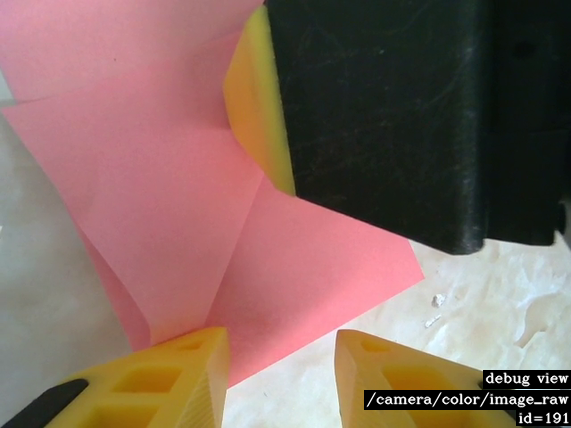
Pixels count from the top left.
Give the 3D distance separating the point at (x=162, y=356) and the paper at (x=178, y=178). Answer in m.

It's about 0.047 m.

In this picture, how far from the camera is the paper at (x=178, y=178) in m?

Approximately 0.098 m.

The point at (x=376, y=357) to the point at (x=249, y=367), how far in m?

It's about 0.057 m.

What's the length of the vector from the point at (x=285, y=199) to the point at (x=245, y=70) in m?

Roughly 0.053 m.

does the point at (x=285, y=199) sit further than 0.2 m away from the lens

No.

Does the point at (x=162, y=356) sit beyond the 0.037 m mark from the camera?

Yes.

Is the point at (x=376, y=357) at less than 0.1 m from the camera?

Yes.

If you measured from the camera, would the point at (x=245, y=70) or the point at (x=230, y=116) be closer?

I'd say the point at (x=245, y=70).

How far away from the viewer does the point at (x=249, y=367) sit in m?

0.117 m.

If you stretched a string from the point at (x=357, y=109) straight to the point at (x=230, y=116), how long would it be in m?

My estimate is 0.051 m.

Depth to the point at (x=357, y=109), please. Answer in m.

Approximately 0.055 m.

